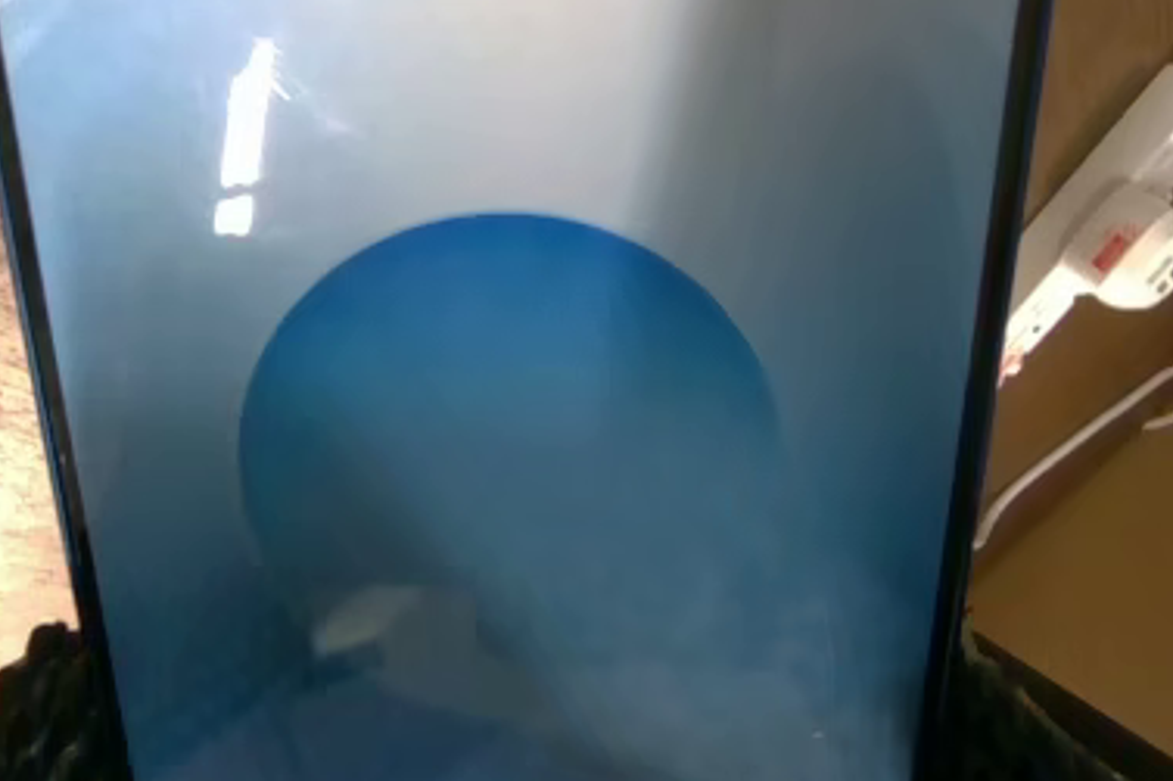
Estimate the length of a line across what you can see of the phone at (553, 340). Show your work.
True size ~ 7.6 cm
Opposite edges: (29, 340), (997, 340)
Size in pixels = 997 - 29 = 968 px
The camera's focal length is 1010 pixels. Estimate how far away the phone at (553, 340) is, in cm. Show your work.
Distance = focal length * true size / size in pixels = 1010 * 7.6 / 968 = 7.9 cm
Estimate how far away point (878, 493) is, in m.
0.083
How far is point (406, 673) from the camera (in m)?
0.089
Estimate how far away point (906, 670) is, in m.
0.087
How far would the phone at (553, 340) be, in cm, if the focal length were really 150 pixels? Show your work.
Distance = focal length * true size / size in pixels = 150 * 7.6 / 968 = 1.2 cm
